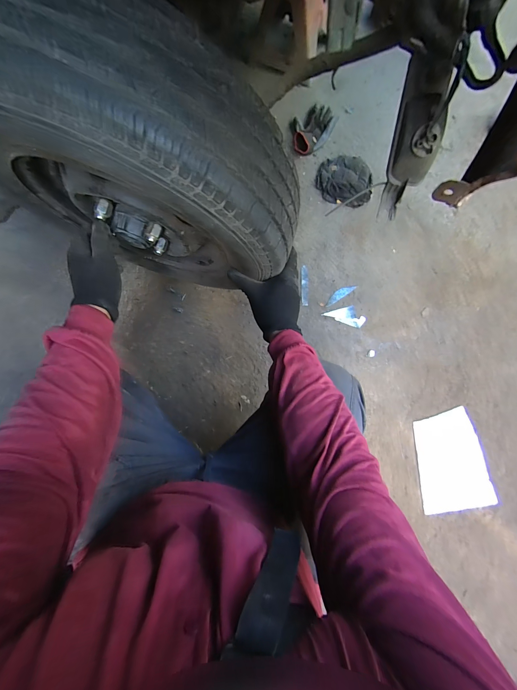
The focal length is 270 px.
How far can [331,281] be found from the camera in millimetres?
843

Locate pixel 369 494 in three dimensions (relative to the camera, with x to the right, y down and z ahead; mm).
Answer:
(125, 168, 300)

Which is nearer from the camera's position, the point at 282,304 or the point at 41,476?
the point at 41,476

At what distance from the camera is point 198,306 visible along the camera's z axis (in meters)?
0.872

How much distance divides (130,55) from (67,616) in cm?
44.2

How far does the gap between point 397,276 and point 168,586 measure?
89.5 centimetres

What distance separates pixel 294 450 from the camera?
0.375 metres

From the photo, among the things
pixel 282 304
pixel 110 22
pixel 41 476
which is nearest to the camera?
pixel 110 22

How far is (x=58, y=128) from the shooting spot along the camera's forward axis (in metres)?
0.239

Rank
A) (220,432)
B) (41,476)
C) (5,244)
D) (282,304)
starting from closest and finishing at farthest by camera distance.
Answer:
(41,476), (282,304), (220,432), (5,244)

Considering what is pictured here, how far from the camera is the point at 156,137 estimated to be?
0.785 feet

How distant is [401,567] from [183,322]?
796mm

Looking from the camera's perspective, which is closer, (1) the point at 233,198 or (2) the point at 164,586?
(2) the point at 164,586

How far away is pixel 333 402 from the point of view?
1.269ft

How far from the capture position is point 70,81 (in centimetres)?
21.2

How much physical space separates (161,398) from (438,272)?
3.094 feet

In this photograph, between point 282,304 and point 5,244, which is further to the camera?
point 5,244

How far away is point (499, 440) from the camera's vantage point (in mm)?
777

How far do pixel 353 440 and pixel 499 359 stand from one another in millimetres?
742

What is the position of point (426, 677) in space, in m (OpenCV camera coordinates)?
(0.105, 0.208, 0.167)

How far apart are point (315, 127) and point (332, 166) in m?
0.151

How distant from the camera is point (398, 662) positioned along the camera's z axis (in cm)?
17.7

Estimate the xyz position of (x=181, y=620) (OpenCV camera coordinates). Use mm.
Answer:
(-60, 214, 208)
